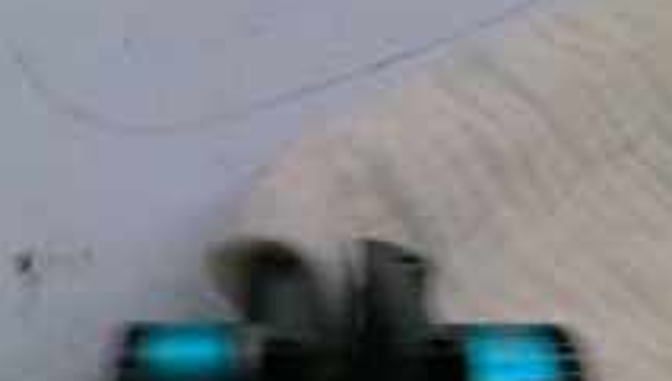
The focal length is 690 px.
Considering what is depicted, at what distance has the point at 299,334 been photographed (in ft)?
0.247

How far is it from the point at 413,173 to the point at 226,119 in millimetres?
43

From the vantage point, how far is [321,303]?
8.9cm

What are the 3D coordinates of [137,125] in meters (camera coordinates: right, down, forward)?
(-0.040, -0.013, 0.136)

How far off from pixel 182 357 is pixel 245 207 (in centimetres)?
4.1

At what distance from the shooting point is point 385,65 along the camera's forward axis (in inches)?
6.45

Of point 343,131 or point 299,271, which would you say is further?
point 343,131

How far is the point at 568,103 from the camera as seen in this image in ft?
0.519

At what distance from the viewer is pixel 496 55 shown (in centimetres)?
16.7

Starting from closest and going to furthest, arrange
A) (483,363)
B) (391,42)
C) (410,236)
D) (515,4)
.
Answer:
(483,363) < (410,236) < (391,42) < (515,4)

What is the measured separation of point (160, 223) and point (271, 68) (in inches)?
1.92

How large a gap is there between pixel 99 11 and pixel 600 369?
4.89 inches

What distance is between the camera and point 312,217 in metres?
0.105

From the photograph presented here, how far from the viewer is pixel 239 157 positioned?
13.7cm

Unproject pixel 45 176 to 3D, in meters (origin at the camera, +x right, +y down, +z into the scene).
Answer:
(-0.054, -0.003, 0.124)

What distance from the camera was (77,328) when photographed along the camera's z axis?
0.351 feet

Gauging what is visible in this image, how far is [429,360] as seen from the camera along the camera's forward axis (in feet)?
0.243

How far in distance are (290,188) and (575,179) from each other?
6.6 cm

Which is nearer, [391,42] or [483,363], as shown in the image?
[483,363]

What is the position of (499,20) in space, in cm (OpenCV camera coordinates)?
(4.0, -4.2, 18.4)

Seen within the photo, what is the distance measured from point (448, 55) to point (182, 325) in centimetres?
11.2

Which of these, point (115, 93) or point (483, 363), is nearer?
point (483, 363)

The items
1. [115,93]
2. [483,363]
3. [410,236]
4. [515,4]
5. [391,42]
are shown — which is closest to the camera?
[483,363]
